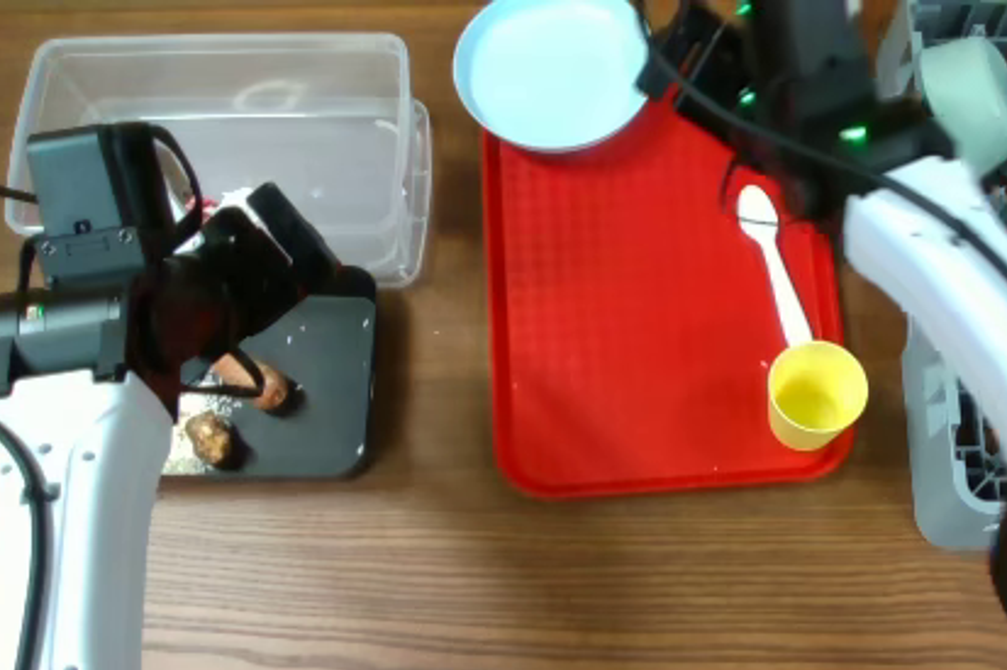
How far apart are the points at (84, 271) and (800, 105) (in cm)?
38.3
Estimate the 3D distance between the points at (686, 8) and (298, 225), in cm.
28.3
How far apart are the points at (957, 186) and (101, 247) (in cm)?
42.5
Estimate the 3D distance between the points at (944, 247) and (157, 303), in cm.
37.3
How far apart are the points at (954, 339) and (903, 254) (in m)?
0.051
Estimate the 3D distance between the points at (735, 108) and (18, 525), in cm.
47.8
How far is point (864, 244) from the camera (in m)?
0.585
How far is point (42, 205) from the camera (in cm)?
53.4
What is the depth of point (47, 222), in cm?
53.6
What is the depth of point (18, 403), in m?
0.472
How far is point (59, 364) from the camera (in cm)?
48.0
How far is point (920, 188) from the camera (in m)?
0.566
